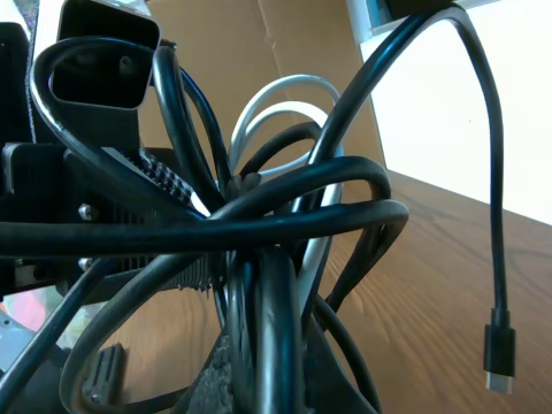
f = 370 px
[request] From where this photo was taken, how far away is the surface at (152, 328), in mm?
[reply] 695 millimeters
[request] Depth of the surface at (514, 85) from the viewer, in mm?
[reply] 591 millimeters
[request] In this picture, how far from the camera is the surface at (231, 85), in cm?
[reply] 92.0 centimeters
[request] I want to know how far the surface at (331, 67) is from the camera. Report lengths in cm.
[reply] 97.2 centimeters
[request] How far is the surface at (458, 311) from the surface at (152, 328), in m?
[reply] 0.521 meters
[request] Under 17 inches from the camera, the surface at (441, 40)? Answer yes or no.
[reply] no
